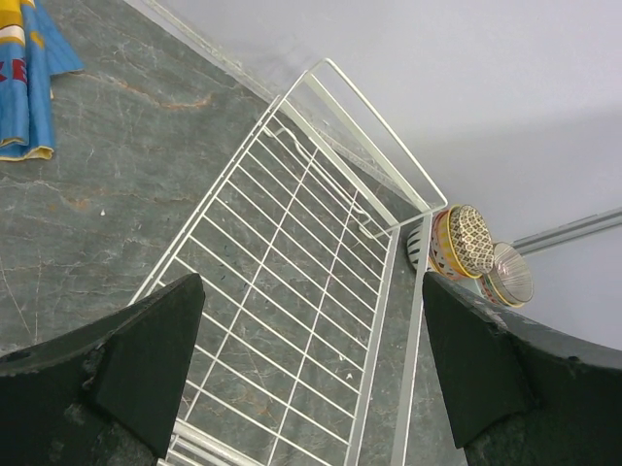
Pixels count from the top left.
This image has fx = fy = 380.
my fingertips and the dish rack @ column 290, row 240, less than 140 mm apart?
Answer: no
